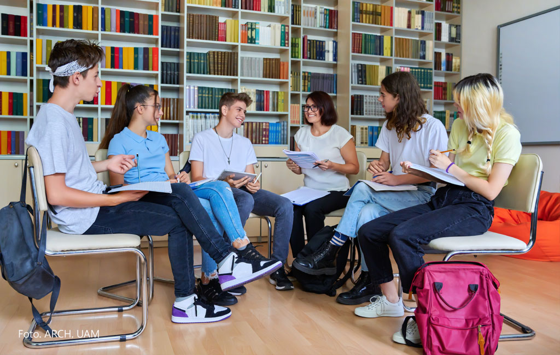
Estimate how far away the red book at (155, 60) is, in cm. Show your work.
Endpoints: (155, 47), (155, 71)
Physical span: about 21.7 cm
Apparent span = 71 - 47 = 24 px
Focal length: about 450 px
Depth = focal length * physical span / apparent span = 450 * 21.7 / 24 = 406.9 cm
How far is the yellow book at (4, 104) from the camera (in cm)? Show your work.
Endpoints: (4, 91), (4, 115)
Physical span: about 20.2 cm
Apparent span = 115 - 91 = 24 px
Depth = focal length * physical span / apparent span = 450 * 20.2 / 24 = 378.8 cm
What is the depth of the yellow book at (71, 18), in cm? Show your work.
Endpoints: (71, 5), (70, 28)
Physical span: about 20.2 cm
Apparent span = sqrt((71 - 70)^2 + (28 - 5)^2) = 23 px
Depth = focal length * physical span / apparent span = 450 * 20.2 / 23 = 395.2 cm
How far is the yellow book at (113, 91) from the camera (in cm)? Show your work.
Endpoints: (114, 81), (113, 104)
Physical span: about 21.0 cm
Apparent span = sqrt((114 - 113)^2 + (104 - 81)^2) = 23 px
Depth = focal length * physical span / apparent span = 450 * 21.0 / 23 = 410.9 cm
